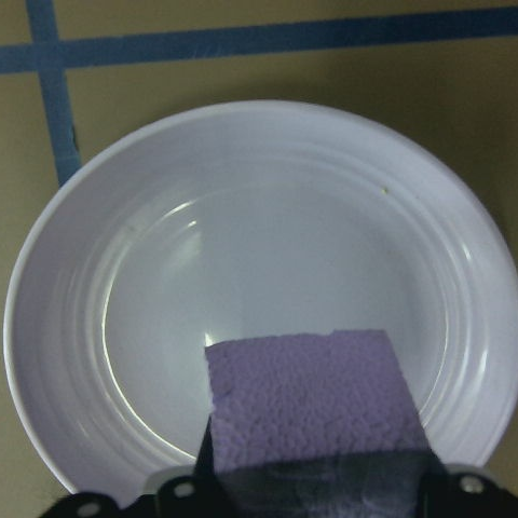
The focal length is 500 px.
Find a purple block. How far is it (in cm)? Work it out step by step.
Position in the image: (298, 396)
Endpoints: (214, 408), (407, 386)
Apparent size = sqrt((407 - 214)^2 + (408 - 386)^2) = 194 px
Real size ≈ 5.4 cm
Distance from the camera = focal length * real size / apparent size = 500 * 5.4 / 194 = 13.9 cm
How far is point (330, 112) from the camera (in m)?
0.171
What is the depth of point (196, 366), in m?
0.218
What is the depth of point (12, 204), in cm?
20.1
